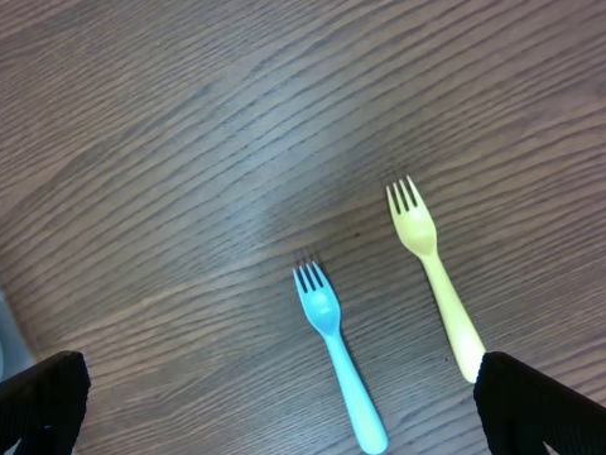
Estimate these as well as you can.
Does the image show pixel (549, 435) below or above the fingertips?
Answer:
Below
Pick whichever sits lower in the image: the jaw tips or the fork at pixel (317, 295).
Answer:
The jaw tips
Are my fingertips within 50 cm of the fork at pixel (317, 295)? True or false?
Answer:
True
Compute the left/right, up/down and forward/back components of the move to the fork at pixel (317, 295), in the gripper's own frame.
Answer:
Right by 2.9 cm, down by 9.6 cm, forward by 17.6 cm
